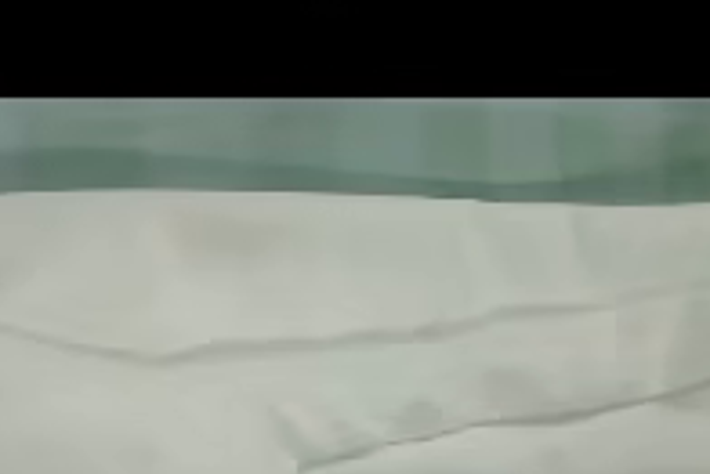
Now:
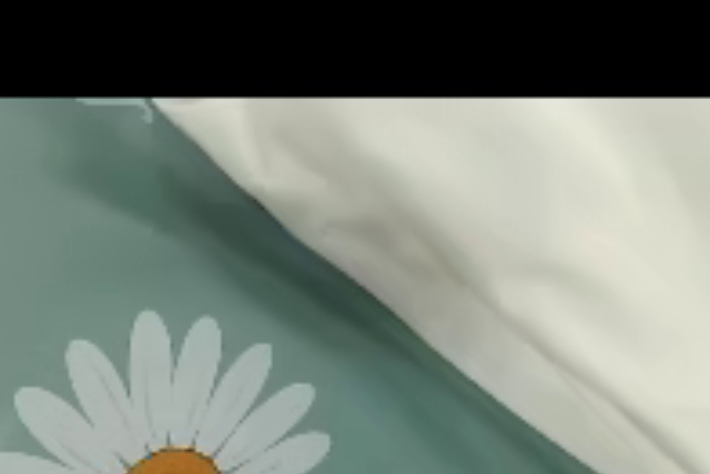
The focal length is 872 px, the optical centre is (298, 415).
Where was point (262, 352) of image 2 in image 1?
out of view
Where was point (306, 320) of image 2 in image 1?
out of view
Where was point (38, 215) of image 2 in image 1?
out of view
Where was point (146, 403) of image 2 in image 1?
out of view
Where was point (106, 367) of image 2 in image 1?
out of view
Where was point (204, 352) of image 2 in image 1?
out of view
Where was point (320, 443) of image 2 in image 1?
out of view
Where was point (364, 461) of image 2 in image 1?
out of view
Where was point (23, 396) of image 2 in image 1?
out of view
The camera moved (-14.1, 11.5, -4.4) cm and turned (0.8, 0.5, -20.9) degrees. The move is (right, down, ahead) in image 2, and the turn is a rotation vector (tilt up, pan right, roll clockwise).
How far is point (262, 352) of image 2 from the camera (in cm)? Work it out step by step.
Same point in image 1: out of view, so can't triangulate
Estimated depth ≈ 27.9 cm
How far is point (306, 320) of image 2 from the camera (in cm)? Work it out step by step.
Same point in image 1: out of view, so can't triangulate
Estimated depth ≈ 28.5 cm
